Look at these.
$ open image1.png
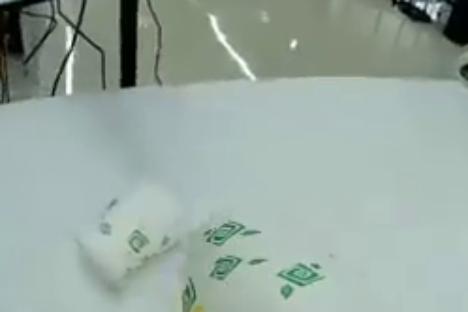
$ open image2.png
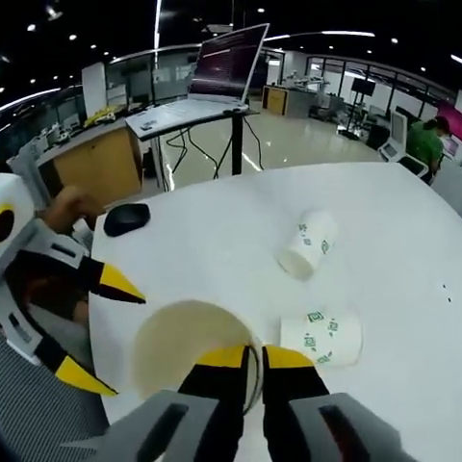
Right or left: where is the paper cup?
Right.
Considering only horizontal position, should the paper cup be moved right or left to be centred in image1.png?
Right.
